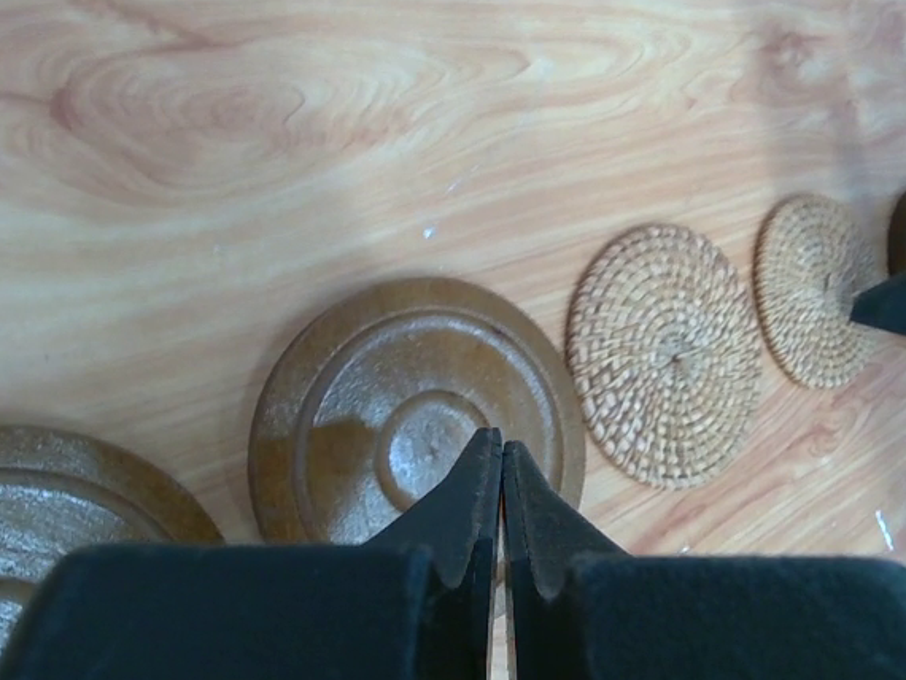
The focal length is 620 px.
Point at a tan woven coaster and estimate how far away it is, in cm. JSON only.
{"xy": [663, 339], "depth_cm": 24.8}
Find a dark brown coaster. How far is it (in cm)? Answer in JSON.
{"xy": [385, 386], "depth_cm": 18.3}
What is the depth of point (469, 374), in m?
0.198
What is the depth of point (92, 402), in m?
0.152
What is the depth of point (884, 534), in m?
0.334
